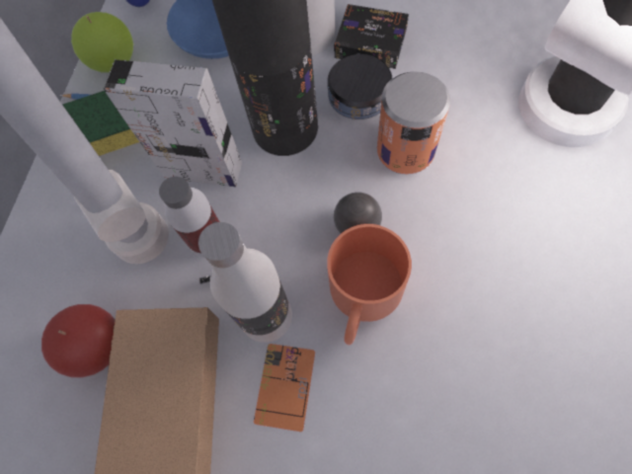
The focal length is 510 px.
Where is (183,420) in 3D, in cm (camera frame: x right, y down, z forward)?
(-12.8, 17.7, 49.5)

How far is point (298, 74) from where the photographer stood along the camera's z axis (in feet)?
1.760

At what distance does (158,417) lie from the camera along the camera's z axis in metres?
0.497

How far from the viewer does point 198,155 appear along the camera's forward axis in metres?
0.588

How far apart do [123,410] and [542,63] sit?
2.084 feet

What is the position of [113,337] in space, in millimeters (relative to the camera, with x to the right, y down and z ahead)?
(-210, 104, 530)

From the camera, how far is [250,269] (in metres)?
0.412

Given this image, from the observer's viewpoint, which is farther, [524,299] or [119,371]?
[524,299]

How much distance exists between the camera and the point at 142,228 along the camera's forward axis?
58.5cm

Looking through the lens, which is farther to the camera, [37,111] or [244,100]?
[244,100]

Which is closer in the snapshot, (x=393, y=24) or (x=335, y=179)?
(x=335, y=179)

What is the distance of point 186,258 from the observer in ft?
2.025

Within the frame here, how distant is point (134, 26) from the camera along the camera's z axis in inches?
30.07

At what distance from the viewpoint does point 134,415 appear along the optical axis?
0.499 m

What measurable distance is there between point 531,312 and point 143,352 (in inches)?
16.52

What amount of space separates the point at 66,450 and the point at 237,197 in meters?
0.338

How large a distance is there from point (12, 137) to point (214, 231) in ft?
3.109
